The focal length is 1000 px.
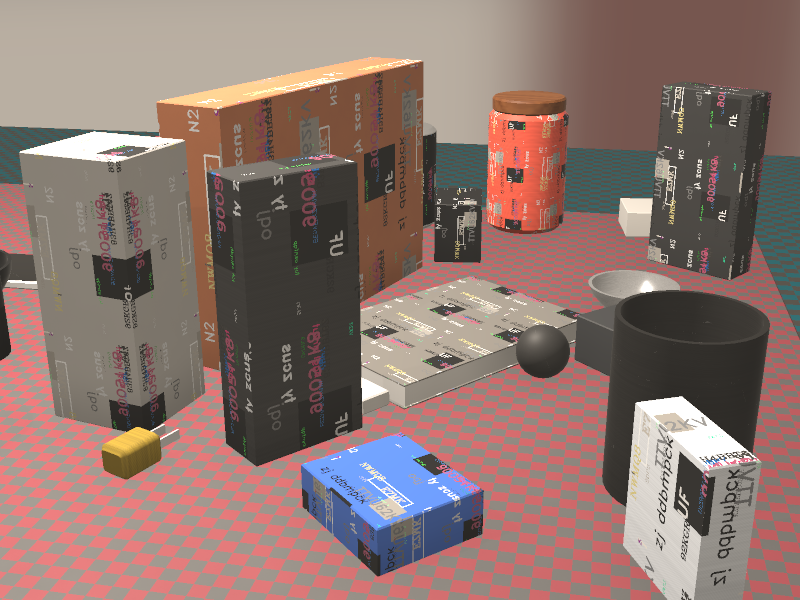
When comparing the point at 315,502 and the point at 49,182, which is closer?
the point at 315,502

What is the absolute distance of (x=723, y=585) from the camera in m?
0.47

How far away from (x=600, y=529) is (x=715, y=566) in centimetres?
9.6

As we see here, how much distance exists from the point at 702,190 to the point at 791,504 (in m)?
0.43

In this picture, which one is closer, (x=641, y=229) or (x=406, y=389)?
(x=406, y=389)

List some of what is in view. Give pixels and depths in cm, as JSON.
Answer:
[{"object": "jar", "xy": [527, 161], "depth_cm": 105.6}]

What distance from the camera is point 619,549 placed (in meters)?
0.54

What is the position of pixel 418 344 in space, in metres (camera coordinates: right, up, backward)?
(0.014, -0.034, -0.756)

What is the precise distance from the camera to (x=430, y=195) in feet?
3.61

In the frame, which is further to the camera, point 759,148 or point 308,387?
point 759,148

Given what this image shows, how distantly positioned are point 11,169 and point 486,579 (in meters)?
4.70

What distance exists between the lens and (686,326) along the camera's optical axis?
606 mm

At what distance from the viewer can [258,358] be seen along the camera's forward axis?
599 millimetres

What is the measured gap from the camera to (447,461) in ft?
2.06

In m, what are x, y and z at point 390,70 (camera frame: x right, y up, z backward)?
(-0.008, 0.199, -0.867)

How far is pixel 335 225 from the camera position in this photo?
60.8 cm

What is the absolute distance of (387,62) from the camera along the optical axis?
0.90 meters

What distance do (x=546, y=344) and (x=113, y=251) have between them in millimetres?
307
